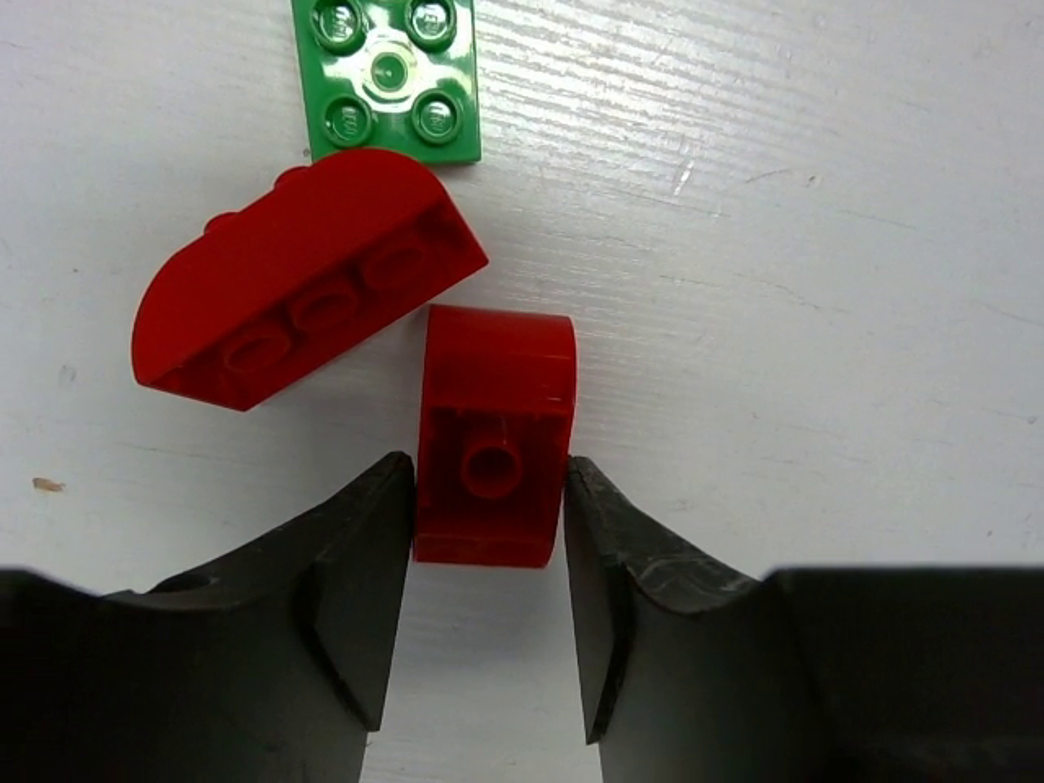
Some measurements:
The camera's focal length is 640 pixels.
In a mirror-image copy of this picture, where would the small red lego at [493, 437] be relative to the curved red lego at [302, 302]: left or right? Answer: left
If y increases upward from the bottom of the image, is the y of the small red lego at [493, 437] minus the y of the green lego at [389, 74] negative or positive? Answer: negative
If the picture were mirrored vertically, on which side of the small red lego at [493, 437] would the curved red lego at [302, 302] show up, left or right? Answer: left
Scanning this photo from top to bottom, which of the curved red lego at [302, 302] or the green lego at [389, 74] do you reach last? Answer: the curved red lego
